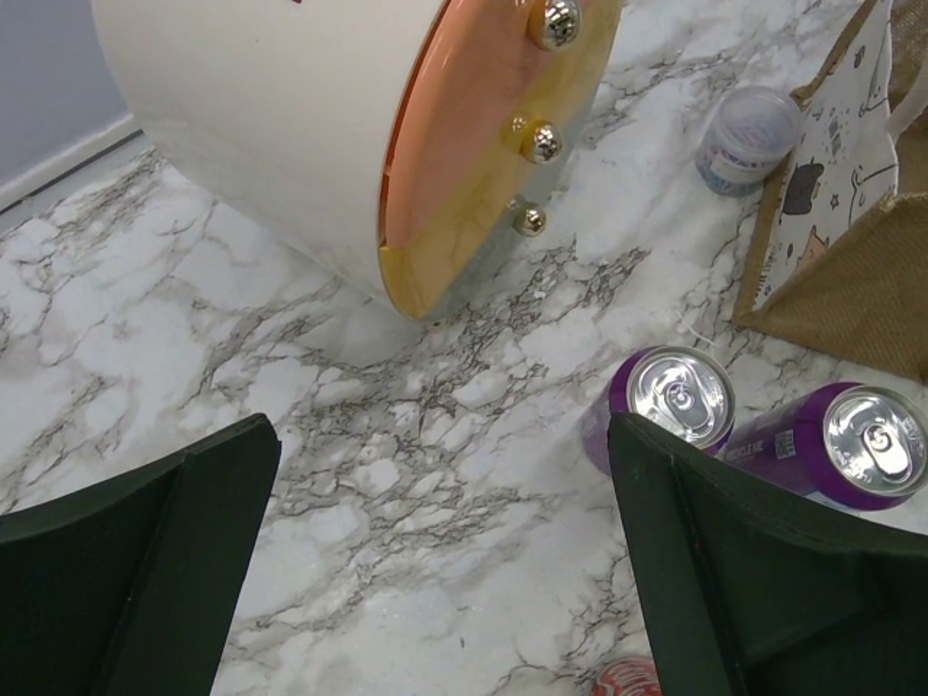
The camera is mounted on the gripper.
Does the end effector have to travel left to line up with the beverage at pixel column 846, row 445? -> no
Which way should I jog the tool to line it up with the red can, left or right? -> right
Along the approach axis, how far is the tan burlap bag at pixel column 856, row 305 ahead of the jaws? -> 168mm
